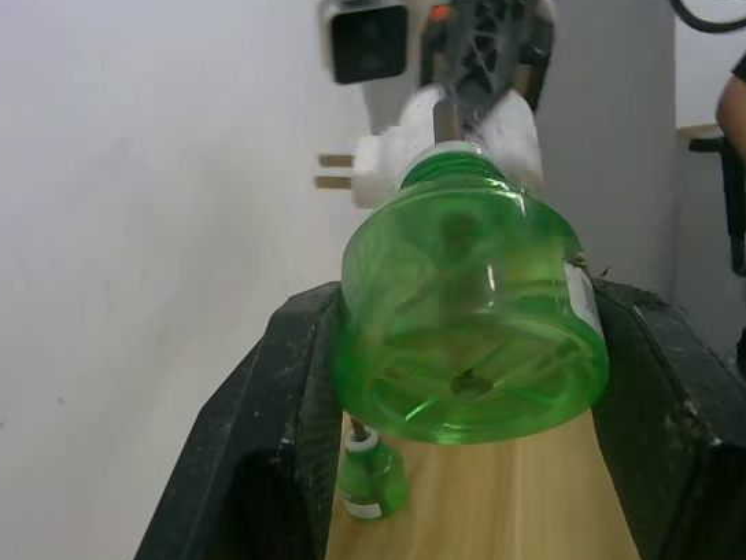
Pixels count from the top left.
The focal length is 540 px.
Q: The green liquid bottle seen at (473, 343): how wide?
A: I'd put it at 0.036 m.
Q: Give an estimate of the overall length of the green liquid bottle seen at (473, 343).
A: I'd say 0.052 m.
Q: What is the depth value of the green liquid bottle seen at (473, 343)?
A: I'd estimate 0.074 m.
